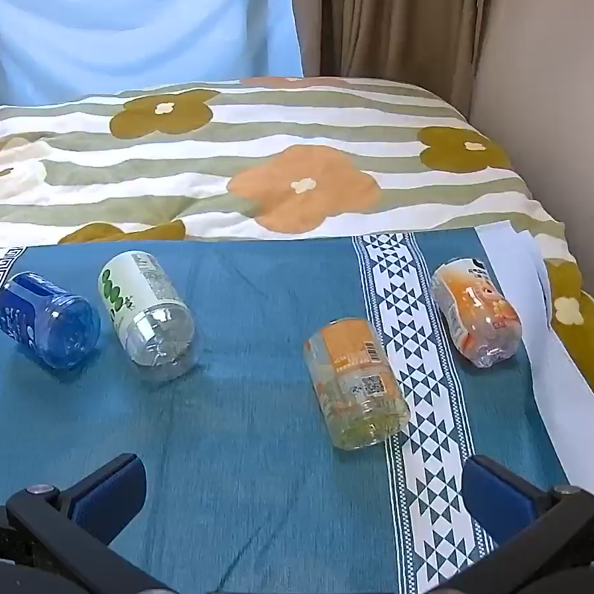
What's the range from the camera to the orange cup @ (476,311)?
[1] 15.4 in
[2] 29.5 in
1
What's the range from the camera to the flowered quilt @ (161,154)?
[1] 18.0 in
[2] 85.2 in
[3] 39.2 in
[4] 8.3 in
3
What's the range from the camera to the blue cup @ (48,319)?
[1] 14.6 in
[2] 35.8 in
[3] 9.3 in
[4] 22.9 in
1
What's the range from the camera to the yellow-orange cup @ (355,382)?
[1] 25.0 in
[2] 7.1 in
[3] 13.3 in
3
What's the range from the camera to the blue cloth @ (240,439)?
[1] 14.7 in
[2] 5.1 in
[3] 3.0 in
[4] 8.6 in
1
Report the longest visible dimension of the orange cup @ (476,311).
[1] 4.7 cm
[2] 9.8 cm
2
